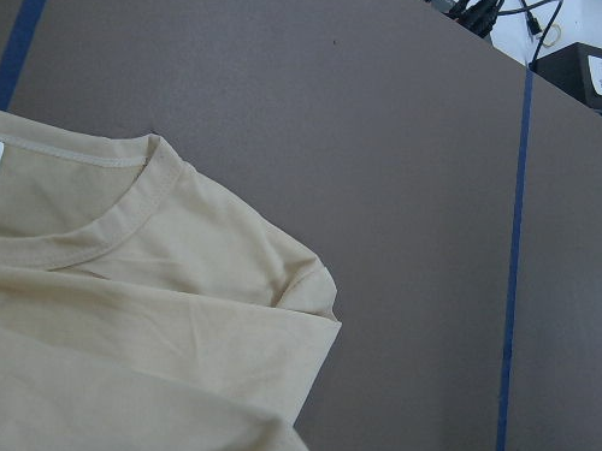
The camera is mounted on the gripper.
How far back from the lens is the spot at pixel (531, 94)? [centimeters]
Around 52.4 cm
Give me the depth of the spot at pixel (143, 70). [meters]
Around 0.329 m
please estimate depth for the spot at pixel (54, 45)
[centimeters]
Around 30.5 cm
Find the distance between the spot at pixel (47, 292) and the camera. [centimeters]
Around 28.1 cm
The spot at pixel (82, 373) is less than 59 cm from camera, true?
Yes
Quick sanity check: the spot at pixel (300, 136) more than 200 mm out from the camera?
Yes
